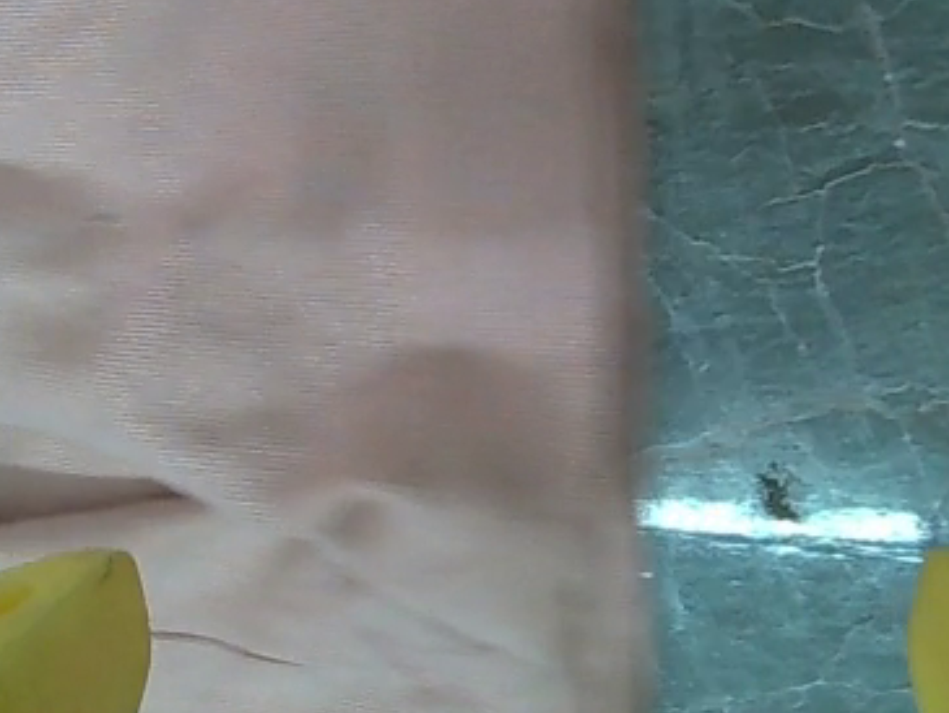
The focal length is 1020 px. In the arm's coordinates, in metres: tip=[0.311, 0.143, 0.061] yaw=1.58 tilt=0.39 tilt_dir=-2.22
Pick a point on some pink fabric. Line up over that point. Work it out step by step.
Pink fabric: pixel (162, 160)
Going straight down, the gripper lands at: (628, 412)
Error right in the picture ≈ -0.068 m
Error up in the picture ≈ 0.031 m
Picture right, in the arm's axes = (cos(yaw), sin(yaw)) = (cos(1.58), sin(1.58)) = (-0.009, 1.000)
Picture up, in the arm's axes = (-sin(yaw), cos(yaw)) = (-1.000, -0.009)
Move = error right × picture right + error up × picture up = -0.068 × (-0.009, 1.000) + 0.031 × (-1.000, -0.009) = (-0.030, -0.068) m
Goal = tip + move = (0.311, 0.143) + (-0.030, -0.068) = (0.281, 0.075) m
Distance to move = √((-0.030)² + (-0.068)²) = 0.074 m
Lined up before moving (within 0.02 m)? 0.074 ≥ 0.02, so no
